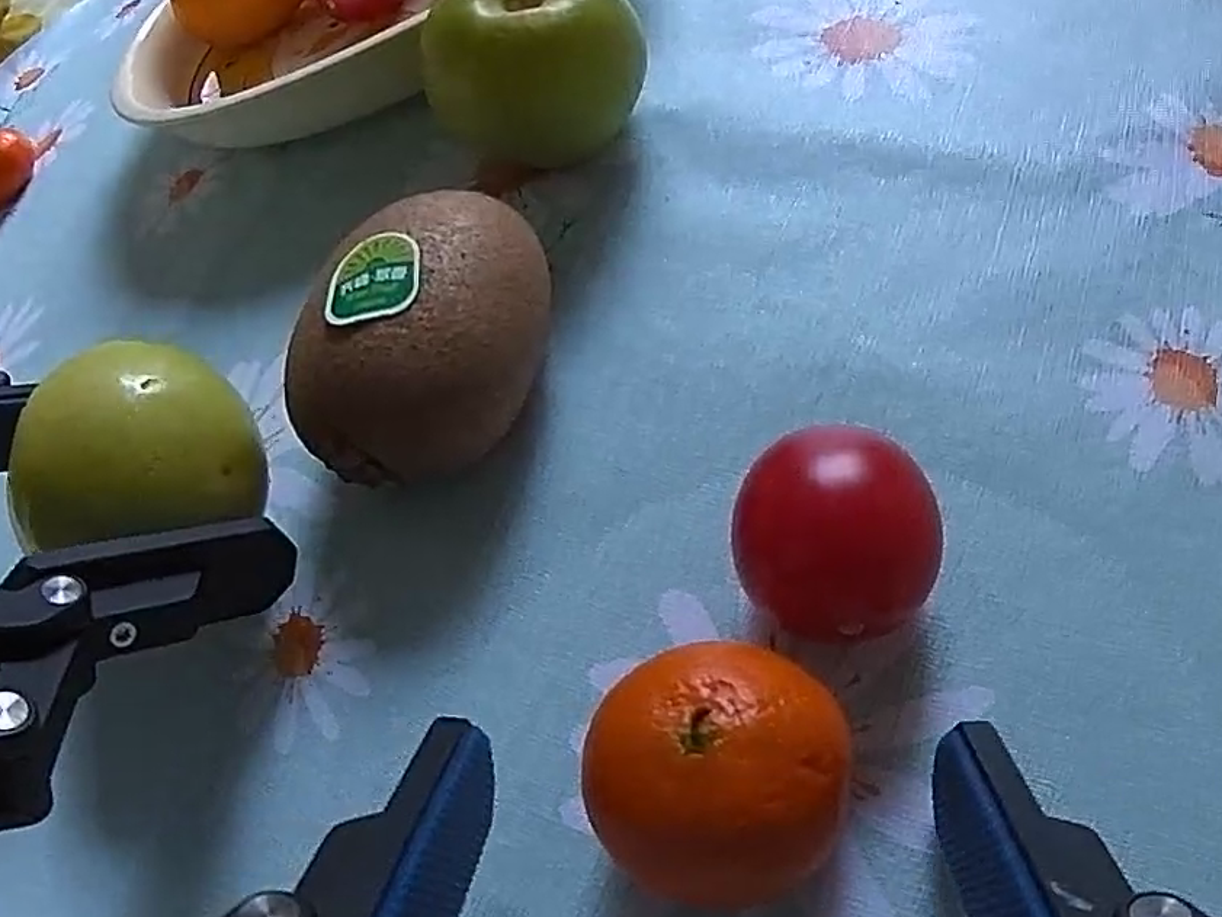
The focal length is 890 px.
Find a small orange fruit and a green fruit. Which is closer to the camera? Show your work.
Small orange fruit: at (715, 753), depth ≈ 10.2 cm
Green fruit: at (134, 438), depth ≈ 13.1 cm
Depths: 10.2 < 13.1
Answer: small orange fruit
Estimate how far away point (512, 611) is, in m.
0.151
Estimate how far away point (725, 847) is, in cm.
10.1
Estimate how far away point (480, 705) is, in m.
0.144
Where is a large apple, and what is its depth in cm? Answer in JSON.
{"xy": [529, 51], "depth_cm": 16.4}
